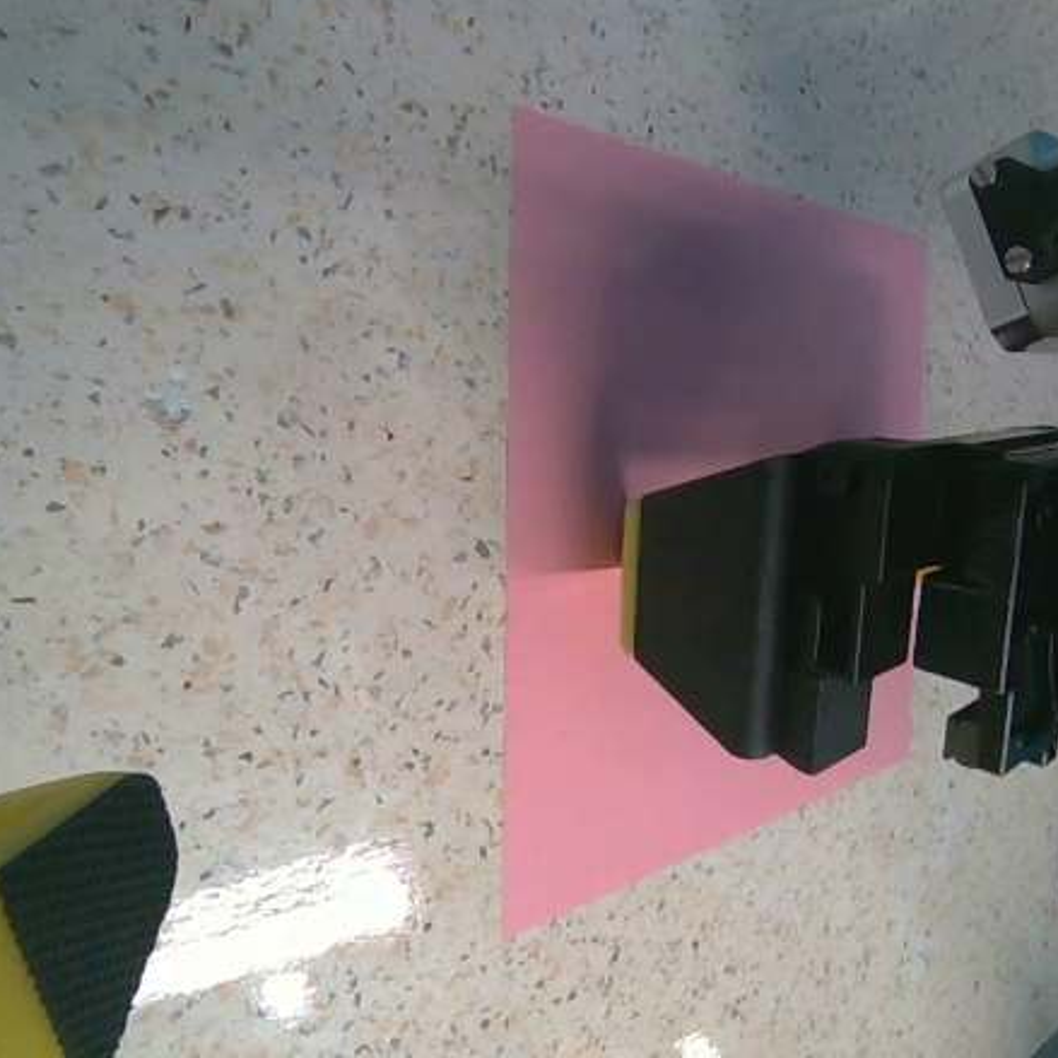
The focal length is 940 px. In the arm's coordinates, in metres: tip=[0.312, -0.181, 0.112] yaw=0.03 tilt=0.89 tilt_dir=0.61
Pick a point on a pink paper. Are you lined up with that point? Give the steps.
Pink paper: at (709, 321)
Going straight down, the gripper lands at: (203, 657)
Gap right in the picture ≈ 0.136 m
Gap up in the picture ≈ 0.072 m
Picture right, in the arm's axes = (cos(yaw), sin(yaw)) = (cos(0.03), sin(0.03)) = (1.000, 0.030)
Picture up, in the arm's axes = (-sin(yaw), cos(yaw)) = (-0.030, 1.000)
Move = gap right · picture right + gap up · picture up = 0.136 · (1.000, 0.030) + 0.072 · (-0.030, 1.000) = (0.134, 0.076) m
New position = tip + move = (0.312, -0.181) + (0.134, 0.076) = (0.446, -0.105) m
Length of the move = √(0.134² + 0.076²) = 0.154 m
Lined up (within 0.02 m)? 0.154 ≥ 0.02, so no
